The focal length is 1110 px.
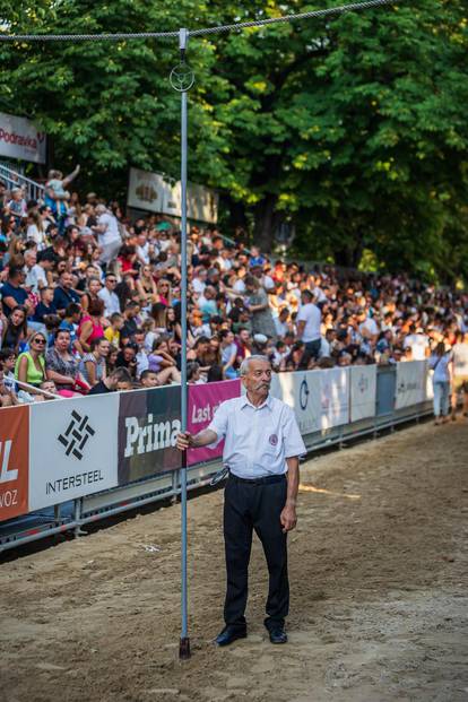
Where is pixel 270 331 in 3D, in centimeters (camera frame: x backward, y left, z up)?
(-2458, -82, 43)

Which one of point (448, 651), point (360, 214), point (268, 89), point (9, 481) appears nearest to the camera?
point (448, 651)

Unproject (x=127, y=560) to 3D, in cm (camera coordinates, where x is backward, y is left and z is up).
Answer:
(-1185, 114, -224)

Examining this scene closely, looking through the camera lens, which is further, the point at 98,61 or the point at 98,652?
the point at 98,61

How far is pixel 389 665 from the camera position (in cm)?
814

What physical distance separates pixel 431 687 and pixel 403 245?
37036mm

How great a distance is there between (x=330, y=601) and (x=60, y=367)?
620cm

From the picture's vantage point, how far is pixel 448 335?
91.5 feet

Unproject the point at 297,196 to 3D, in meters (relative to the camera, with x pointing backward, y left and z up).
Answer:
(-36.09, -2.08, 5.05)

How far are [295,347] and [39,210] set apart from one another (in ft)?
18.8

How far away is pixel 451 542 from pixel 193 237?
1555 centimetres

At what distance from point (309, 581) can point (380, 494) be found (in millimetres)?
5372

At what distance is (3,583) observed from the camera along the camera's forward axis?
10727mm

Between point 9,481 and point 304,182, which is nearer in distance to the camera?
point 9,481

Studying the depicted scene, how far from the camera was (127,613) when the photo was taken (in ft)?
31.9

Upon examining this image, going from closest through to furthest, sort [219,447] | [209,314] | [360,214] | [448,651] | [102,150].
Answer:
[448,651] < [219,447] < [209,314] < [102,150] < [360,214]

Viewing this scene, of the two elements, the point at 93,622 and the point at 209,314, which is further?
the point at 209,314

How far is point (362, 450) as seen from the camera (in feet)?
69.2

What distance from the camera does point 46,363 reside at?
48.5ft

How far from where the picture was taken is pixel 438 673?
26.2 ft

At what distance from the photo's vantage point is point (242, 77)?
3547cm

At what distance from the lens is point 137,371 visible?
16.8 metres

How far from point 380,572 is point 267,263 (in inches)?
760
